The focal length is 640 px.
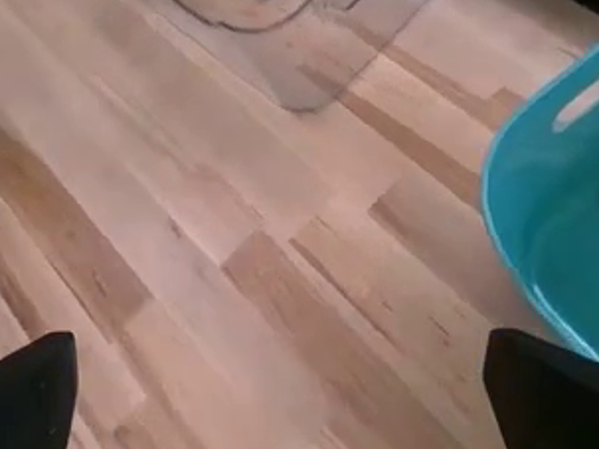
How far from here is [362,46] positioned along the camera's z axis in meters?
0.45

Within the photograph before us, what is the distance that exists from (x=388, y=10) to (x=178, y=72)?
0.16 metres

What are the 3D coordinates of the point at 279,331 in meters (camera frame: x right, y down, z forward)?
(-0.013, 0.066, 0.393)

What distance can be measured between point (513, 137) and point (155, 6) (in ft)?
1.13

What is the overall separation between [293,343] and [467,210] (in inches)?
5.11

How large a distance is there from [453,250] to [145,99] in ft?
0.84

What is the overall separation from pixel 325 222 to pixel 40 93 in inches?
10.82

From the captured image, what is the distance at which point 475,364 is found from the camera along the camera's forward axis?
0.36m

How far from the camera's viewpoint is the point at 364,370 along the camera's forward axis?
1.222 ft

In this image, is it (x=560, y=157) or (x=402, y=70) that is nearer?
(x=560, y=157)

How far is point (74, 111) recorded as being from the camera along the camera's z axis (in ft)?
1.64

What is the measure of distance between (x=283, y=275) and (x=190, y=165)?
11.1 centimetres

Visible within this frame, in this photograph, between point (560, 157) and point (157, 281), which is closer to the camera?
point (560, 157)

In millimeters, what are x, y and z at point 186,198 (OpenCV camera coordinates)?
(-79, -18, 444)

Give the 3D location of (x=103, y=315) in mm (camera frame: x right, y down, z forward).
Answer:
(-134, 62, 427)

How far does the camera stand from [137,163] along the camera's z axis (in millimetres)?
464

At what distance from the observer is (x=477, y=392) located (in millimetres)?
355

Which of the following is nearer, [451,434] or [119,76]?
[451,434]

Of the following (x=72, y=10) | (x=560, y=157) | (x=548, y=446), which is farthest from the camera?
(x=72, y=10)

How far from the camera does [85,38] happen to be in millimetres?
524

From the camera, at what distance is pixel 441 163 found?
1.333ft

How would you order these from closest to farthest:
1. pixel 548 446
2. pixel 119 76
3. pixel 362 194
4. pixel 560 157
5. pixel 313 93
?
pixel 548 446 → pixel 560 157 → pixel 362 194 → pixel 313 93 → pixel 119 76

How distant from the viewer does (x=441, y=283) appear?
38.0 cm
